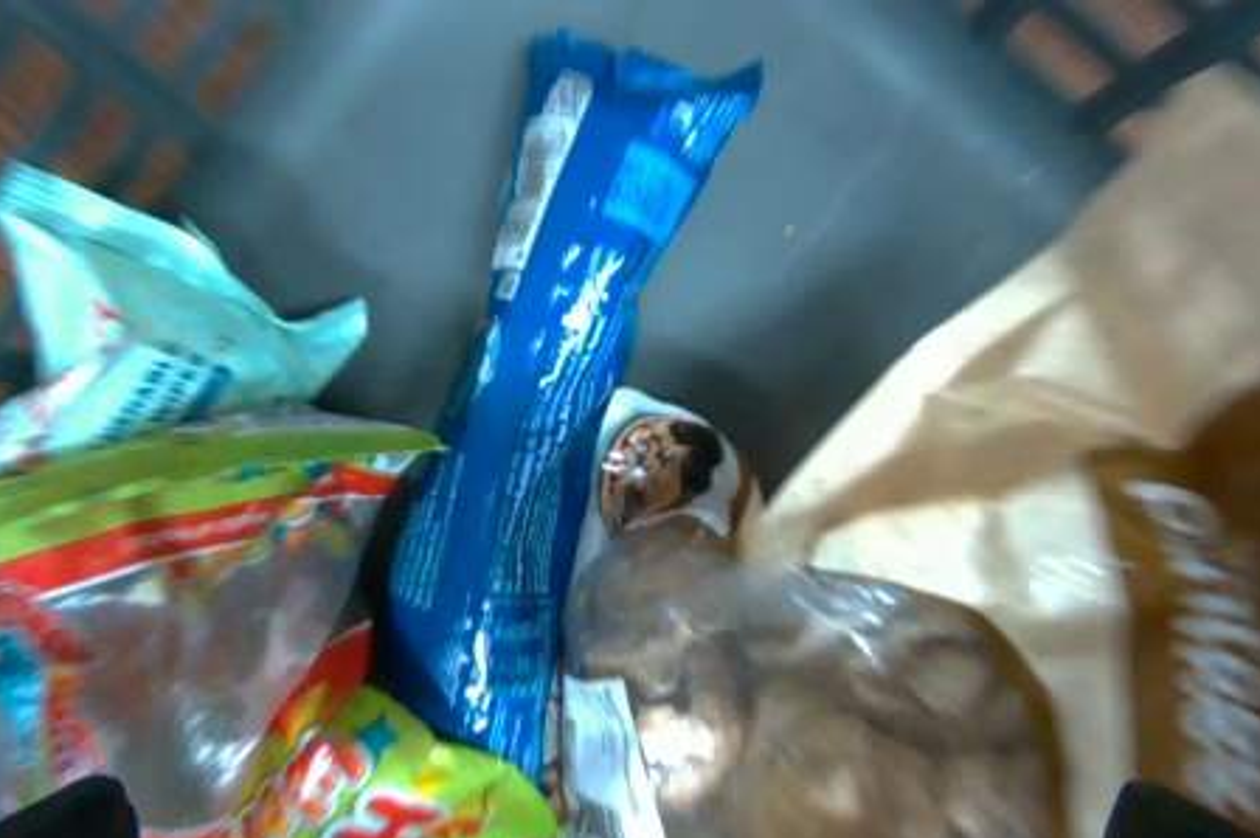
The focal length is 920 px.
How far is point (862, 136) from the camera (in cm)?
23.7
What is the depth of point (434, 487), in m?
0.217
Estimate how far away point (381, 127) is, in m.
0.233
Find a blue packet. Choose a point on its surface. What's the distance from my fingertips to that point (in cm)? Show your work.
Where the fingertips would meet: pixel (598, 833), depth ≈ 9.5 cm
Blue packet: pixel (631, 125), depth ≈ 19.9 cm
Ahead = object depth - fingertip depth = 19.9 - 9.5 = 10.4 cm
Right of the fingertips ≈ 0.6 cm
Down from the fingertips ≈ -11.8 cm
Total distance = √(ahead² + right² + down²) = √(10.4² + 0.6² + (-11.8)²) = 15.7 cm
